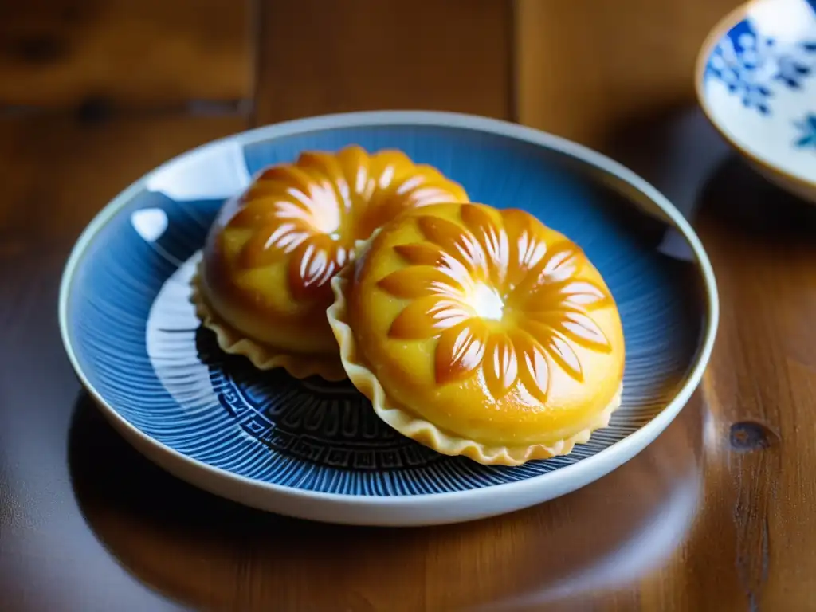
Comparing the golden glazed pastry at (480, 333) with point (576, 49), the nearer to the camera is the golden glazed pastry at (480, 333).
Relative to the camera, the blue and white plate at (334, 420) sits at a depth of 37 centimetres.
Along the camera's viewing axis, point (13, 376) is 39 centimetres out.
The blue and white plate at (334, 420) and the golden glazed pastry at (480, 333) sit about 5 centimetres from each other.
The camera sees point (39, 459) at a depth of 37 centimetres.
Along the camera's viewing axis, point (731, 469) is 36 centimetres out.
Measured in 3D, the distance from point (39, 459) to point (731, 469) is 18 centimetres.
